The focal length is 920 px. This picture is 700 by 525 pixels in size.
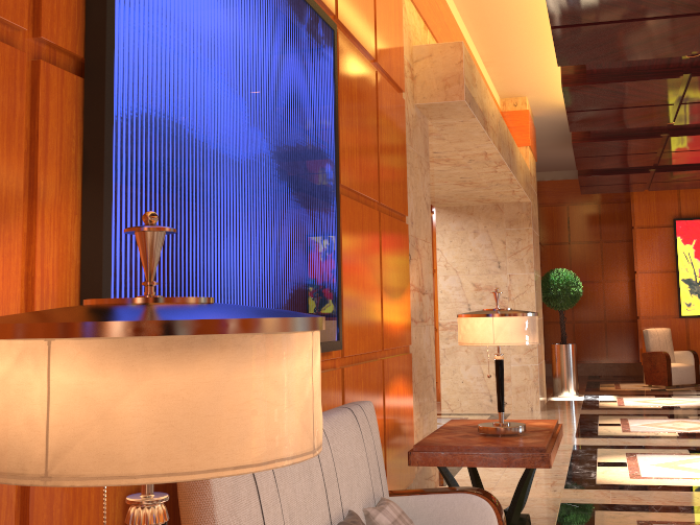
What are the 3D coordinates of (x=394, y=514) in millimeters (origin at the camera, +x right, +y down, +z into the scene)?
(159, 882, 3320)

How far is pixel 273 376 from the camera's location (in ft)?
3.55

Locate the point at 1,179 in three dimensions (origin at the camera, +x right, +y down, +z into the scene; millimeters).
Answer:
(-700, -169, 1870)

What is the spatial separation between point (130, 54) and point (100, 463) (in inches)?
59.5

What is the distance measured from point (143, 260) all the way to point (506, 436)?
4136mm

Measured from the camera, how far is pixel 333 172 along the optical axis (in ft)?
13.2

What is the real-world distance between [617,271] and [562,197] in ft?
6.08

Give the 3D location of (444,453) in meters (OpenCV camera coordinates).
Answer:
(0.48, 0.97, 4.77)

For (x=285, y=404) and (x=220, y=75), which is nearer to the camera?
(x=285, y=404)

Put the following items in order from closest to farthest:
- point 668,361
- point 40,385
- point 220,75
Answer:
point 40,385
point 220,75
point 668,361

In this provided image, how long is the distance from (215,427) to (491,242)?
11.5 metres

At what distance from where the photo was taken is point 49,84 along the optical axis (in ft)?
6.68

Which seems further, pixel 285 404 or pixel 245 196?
pixel 245 196

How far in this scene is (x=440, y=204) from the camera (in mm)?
12236

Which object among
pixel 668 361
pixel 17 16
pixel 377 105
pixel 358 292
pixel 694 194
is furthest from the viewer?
pixel 694 194

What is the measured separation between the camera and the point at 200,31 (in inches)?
106

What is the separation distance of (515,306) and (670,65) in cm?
496

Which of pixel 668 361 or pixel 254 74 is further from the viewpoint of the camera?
pixel 668 361

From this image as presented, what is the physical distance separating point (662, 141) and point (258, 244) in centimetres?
910

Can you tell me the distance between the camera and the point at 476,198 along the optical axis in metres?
11.8

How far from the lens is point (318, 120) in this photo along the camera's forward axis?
12.5 ft

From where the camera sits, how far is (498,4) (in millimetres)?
8589

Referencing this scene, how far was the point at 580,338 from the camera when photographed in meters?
18.7
